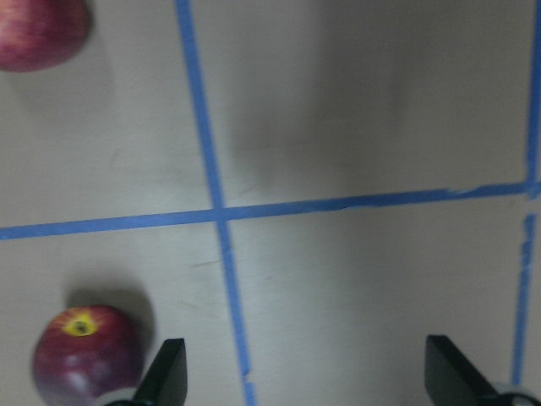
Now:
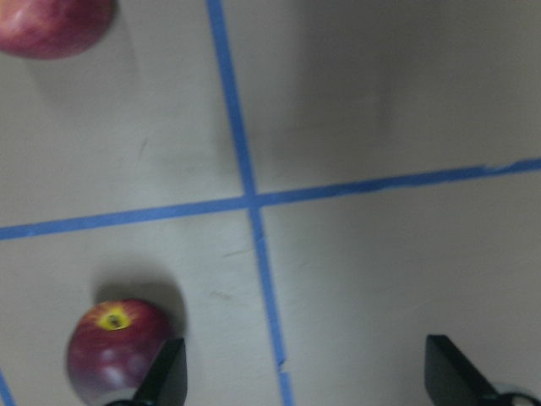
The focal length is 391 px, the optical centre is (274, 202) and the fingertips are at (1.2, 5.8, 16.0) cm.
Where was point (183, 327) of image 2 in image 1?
[151, 334]
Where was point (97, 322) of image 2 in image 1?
[64, 328]
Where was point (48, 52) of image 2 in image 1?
[26, 66]
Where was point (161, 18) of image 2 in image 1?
[134, 34]
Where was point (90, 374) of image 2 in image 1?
[54, 379]
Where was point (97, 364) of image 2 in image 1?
[62, 369]
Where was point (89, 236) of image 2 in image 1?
[61, 242]
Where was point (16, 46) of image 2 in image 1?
out of view
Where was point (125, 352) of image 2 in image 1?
[90, 358]
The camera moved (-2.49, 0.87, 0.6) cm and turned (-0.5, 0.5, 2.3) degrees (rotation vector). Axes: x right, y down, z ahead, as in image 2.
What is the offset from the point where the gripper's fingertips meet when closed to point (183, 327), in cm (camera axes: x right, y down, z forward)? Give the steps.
Match in image 1: (151, 334)
Lens distortion: small
Corrected for the turn = (151, 334) rotated by (0.5, -0.5, -2.3) degrees = (153, 335)
Disparity in x = 153 − 183 = -30 px
Pixels from centre = 153 − 274 = -121 px
Depth = (focal length × move right − pixels from centre × move ahead) / disparity = (391 × (-2.49) − (-121) × 0.6) / (-30) = (-973.59 − (-72.6)) / (-30) = -900.99 / (-30) = 30.0 cm
Right of the camera = (x − centre x) × depth / focal length = (183 − 274) × 30.0 / 391 = -7.0 cm
Down from the camera = (y − centre y) × depth / focal length = (327 − 202) × 30.0 / 391 = 9.6 cm
Offset = (right, down, depth) − fingertips = (-7.0, 9.6, 30.0) − (1.2, 5.8, 16.0) = (-8.2, 3.8, 14.0) cm
If I closed now, would that point be between the fingertips? no
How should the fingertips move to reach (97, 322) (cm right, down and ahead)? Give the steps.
Match in image 1: (64, 328)
Lens distortion: small
Corrected for the turn = (64, 328) rotated by (0.5, -0.5, -2.3) degrees = (65, 333)
Disparity in x = 65 − 97 = -32 px
Pixels from centre = 65 − 274 = -209 px
Depth = (focal length × move right − pixels from centre × move ahead) / disparity = (391 × (-2.49) − (-209) × 0.6) / (-32) = (-973.59 − (-125.4)) / (-32) = -848.19 / (-32) = 26.5 cm
Right of the camera = (x − centre x) × depth / focal length = (97 − 274) × 26.5 / 391 = -12.0 cm
Down from the camera = (y − centre y) × depth / focal length = (322 − 202) × 26.5 / 391 = 8.1 cm
Offset = (right, down, depth) − fingertips = (-12.0, 8.1, 26.5) − (1.2, 5.8, 16.0) = (-13.2, 2.3, 10.5) cm
If I closed now, would that point be between the fingertips? no
